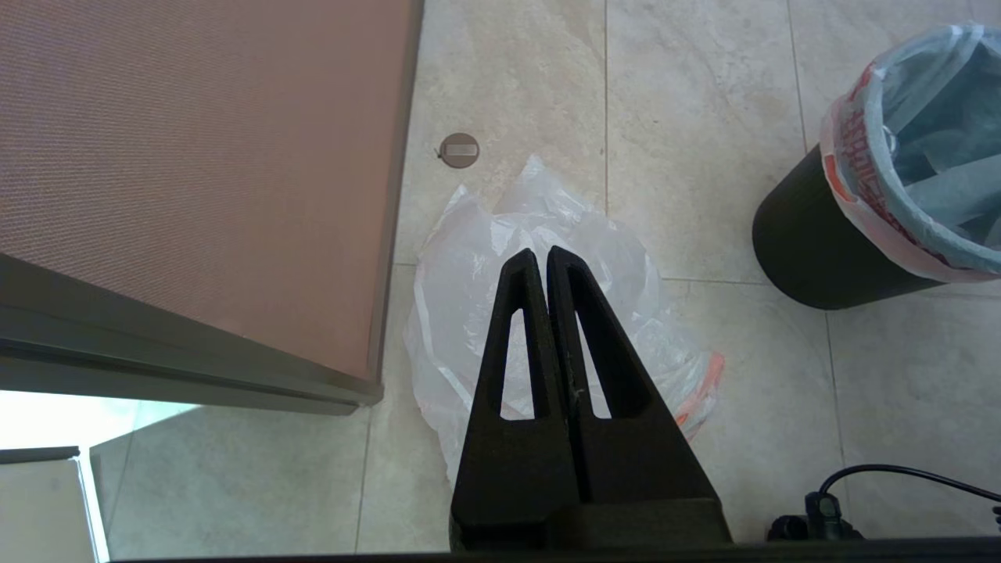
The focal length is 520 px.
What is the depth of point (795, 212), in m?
0.60
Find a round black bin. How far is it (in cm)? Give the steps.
Position in the image: (822, 263)
Edge pixels: (773, 190), (874, 301)
Apparent size = √((874 - 773)² + (301 - 190)²) = 150 px
True size ≈ 18.4 cm
Distance = focal length · true size / apparent size = 520 · 18.4 / 150 = 63.8 cm
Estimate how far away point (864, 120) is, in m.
0.47
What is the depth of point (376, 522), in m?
0.62
